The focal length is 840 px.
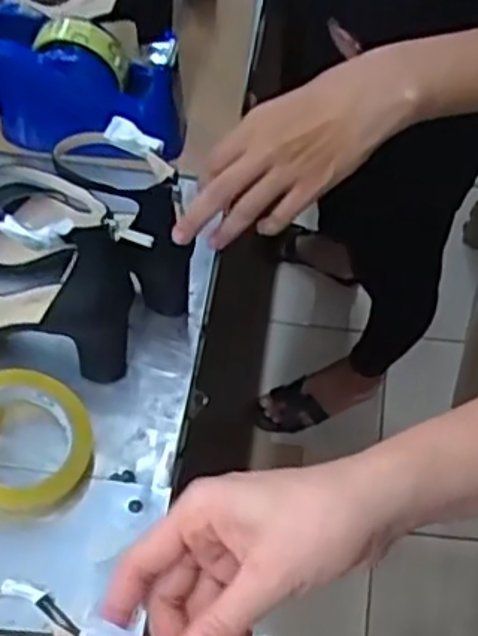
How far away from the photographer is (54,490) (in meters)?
0.637

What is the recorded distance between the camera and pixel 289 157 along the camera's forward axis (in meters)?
0.541

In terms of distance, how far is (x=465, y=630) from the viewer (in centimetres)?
122.2

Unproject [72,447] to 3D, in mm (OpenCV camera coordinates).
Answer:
(-128, 103, 661)

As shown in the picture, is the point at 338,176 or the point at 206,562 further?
the point at 338,176

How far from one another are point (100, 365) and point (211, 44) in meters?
0.404

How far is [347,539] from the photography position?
0.333 meters

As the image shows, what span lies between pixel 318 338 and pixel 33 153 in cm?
87.9

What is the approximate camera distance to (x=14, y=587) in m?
0.471

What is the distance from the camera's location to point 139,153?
657 mm

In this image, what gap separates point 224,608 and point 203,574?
55 mm

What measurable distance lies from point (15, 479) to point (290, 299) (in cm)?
97.6

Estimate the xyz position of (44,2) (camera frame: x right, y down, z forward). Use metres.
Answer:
(-0.197, -0.321, 0.938)

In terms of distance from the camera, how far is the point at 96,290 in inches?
24.74

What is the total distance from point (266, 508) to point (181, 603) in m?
0.070

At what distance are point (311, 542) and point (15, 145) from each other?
1.975ft

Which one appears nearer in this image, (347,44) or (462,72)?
(462,72)

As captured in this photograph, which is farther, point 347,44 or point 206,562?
point 347,44

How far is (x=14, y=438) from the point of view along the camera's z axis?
2.255 ft

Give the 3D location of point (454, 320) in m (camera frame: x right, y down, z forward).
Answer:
(0.485, 0.008, 1.845)

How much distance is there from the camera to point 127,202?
613mm

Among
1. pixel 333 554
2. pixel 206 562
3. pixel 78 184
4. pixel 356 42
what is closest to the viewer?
pixel 333 554

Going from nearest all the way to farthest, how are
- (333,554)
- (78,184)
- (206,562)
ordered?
1. (333,554)
2. (206,562)
3. (78,184)
